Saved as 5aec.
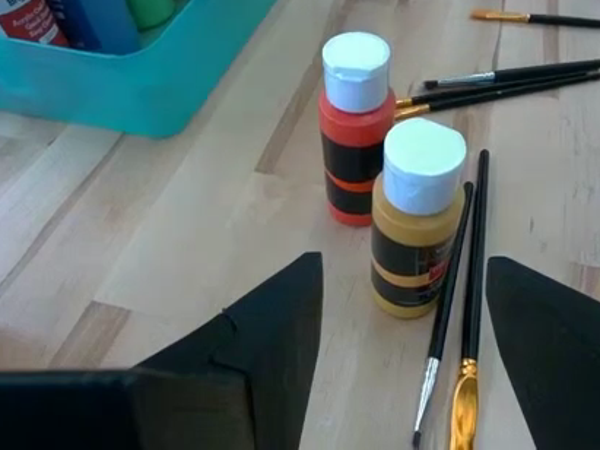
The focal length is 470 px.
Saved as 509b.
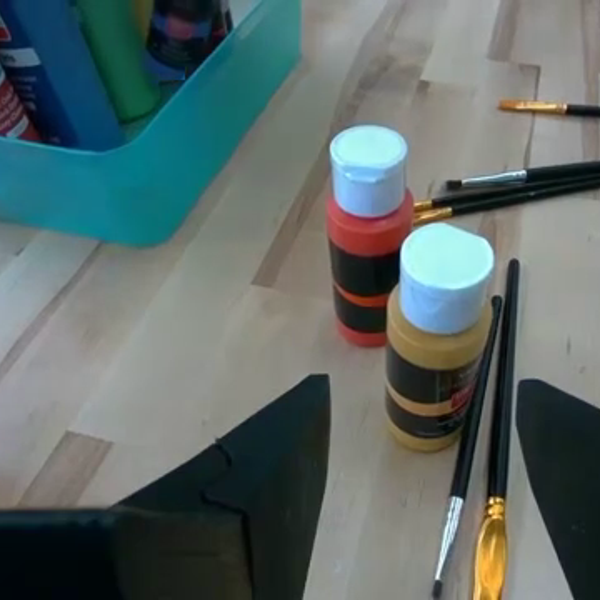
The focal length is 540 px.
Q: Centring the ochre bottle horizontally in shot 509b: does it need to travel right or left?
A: left
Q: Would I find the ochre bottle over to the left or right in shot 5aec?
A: right
